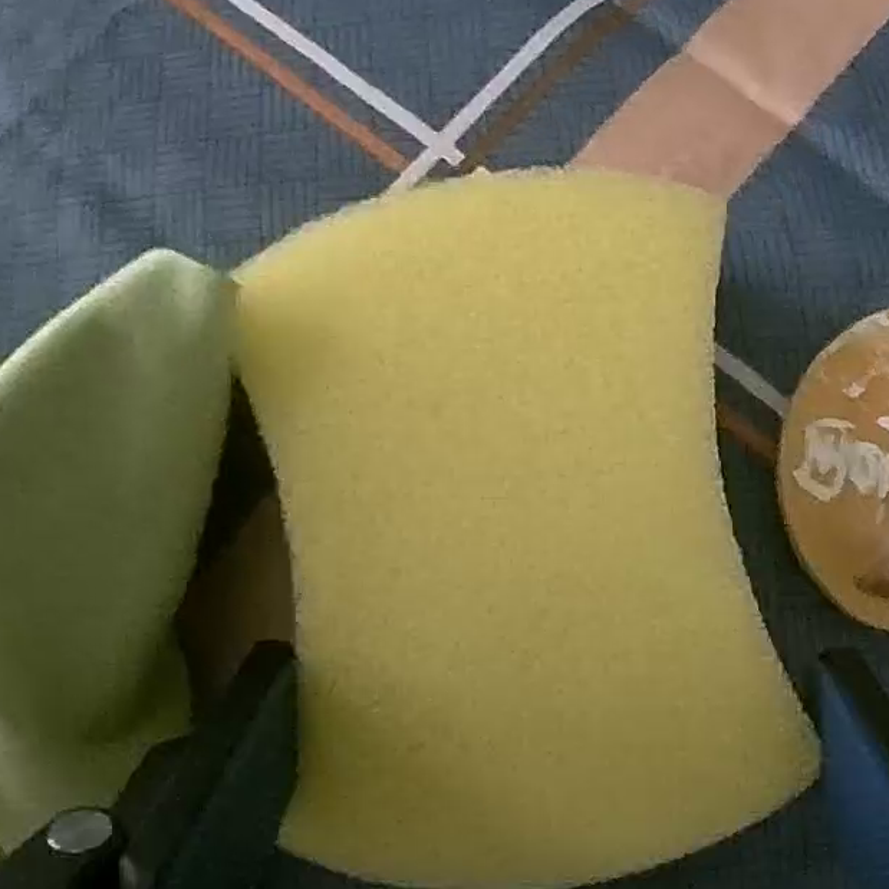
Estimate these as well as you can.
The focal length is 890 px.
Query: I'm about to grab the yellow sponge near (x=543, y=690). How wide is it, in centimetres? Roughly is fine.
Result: 6 centimetres
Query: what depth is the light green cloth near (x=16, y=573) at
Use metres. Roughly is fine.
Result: 0.10 metres
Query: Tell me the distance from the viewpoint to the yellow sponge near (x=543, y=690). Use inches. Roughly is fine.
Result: 4 inches
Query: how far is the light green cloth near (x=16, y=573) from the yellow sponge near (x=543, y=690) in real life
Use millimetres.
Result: 71 millimetres
